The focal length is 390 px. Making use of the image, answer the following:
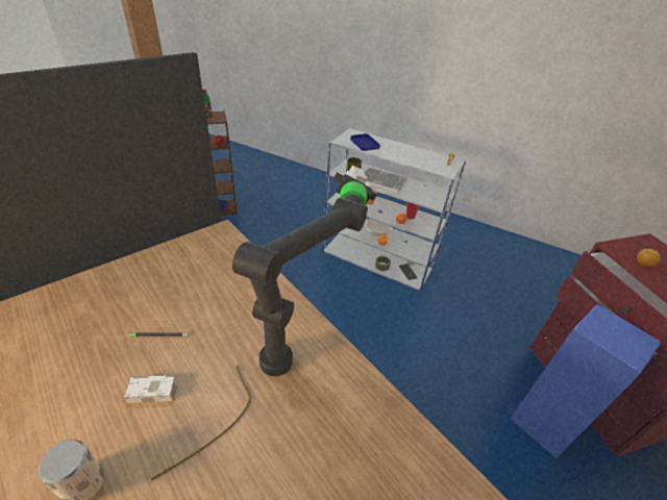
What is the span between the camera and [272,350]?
3.006 feet

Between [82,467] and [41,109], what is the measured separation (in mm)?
836

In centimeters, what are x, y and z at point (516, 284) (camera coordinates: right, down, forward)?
(122.8, 23.4, 264.9)

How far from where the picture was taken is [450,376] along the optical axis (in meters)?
2.071

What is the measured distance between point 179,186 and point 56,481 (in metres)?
0.906

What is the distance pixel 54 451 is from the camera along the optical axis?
69.4cm

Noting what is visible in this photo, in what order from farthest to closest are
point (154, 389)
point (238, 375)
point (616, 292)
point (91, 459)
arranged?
point (616, 292), point (238, 375), point (154, 389), point (91, 459)

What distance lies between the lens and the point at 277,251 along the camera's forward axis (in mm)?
726

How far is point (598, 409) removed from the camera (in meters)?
1.519

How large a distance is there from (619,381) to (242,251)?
1461mm

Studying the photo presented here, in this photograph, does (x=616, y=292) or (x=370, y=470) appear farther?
(x=616, y=292)

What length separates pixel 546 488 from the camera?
5.514 ft

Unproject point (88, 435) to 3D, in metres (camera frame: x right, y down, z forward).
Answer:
(-0.513, 0.389, 0.824)

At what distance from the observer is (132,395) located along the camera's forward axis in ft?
2.855

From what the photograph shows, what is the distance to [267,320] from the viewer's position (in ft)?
2.747

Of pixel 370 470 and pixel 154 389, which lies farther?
pixel 154 389

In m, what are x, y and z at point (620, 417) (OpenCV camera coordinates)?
(1.267, 0.738, 1.741)

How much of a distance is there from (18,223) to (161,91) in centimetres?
53.5

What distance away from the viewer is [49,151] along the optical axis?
1039 millimetres

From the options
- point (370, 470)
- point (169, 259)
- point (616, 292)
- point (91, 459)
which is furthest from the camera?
point (616, 292)

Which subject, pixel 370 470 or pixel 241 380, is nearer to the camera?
pixel 370 470

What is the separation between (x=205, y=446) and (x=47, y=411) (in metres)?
0.363

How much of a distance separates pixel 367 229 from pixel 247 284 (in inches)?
61.67
